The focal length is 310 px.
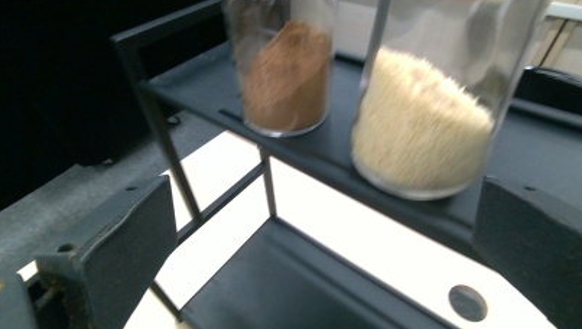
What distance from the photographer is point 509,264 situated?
0.08 m

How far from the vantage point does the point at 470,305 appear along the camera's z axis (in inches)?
15.72

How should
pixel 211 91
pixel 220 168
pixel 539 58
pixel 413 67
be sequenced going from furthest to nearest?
pixel 539 58 → pixel 220 168 → pixel 211 91 → pixel 413 67

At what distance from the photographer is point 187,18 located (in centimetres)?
25.0

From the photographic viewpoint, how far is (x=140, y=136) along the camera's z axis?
1.58 m

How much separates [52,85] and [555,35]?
254.5 centimetres

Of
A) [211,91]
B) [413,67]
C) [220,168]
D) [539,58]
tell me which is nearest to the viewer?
[413,67]

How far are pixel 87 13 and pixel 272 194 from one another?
3.811 feet

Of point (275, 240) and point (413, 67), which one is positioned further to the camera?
point (275, 240)

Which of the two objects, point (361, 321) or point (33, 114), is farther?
point (33, 114)

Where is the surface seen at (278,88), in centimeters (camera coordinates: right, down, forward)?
(-0.7, -4.4, 18.2)

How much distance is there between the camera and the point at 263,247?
0.46 metres

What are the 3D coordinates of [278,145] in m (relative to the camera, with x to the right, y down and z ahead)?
(-0.008, -0.012, 0.192)

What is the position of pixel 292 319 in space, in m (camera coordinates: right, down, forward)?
(0.002, 0.193, 0.387)

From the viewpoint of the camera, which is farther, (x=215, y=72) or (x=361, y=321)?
(x=361, y=321)

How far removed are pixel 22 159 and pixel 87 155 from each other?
227 millimetres

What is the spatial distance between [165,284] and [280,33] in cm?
39.5

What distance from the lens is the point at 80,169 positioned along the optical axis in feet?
5.18

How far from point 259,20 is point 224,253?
1.235ft

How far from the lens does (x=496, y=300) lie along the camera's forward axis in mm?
403

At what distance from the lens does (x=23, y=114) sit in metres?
1.15

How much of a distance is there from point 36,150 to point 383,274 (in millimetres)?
1398

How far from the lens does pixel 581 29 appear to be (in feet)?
5.65
